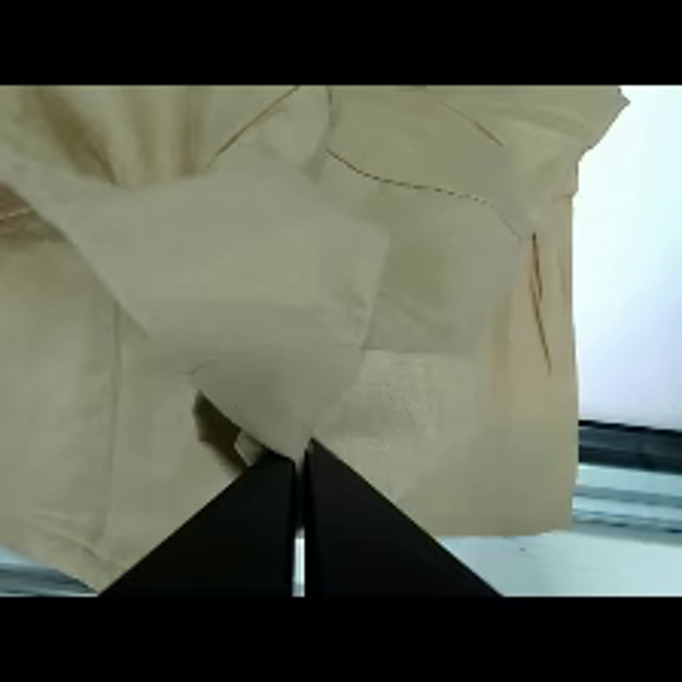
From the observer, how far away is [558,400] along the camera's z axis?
1.239 feet

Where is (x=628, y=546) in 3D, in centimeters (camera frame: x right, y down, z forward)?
(20.6, 10.4, 43.3)

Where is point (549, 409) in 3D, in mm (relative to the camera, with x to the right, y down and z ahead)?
(137, 17, 378)

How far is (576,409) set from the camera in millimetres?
383

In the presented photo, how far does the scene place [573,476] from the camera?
398 millimetres

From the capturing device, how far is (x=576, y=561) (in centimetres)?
44.0

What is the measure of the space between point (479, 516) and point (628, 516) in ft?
0.333

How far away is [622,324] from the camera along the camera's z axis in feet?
1.267

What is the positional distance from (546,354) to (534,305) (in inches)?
1.13

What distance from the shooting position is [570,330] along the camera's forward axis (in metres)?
0.366

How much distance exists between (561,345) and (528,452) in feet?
0.205

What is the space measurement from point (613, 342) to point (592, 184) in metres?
0.088

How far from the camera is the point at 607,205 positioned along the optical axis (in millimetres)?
366

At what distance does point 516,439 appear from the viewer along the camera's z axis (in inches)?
15.04

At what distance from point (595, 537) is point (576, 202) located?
0.206 m

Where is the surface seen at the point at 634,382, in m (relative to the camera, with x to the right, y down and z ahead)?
(0.192, 0.002, 0.397)

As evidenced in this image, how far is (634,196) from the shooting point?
363 mm

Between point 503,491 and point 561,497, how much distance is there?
0.037 m
